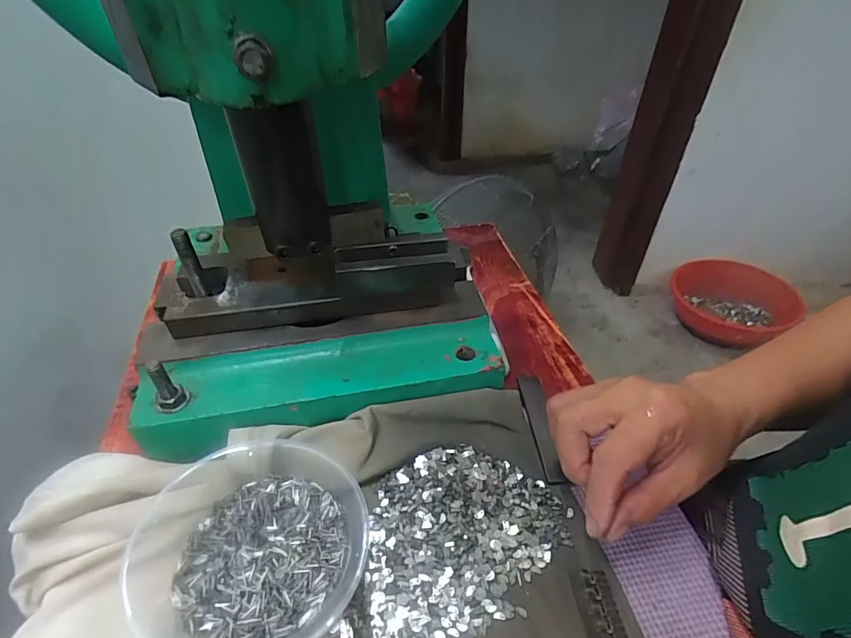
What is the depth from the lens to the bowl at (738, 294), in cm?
153.5
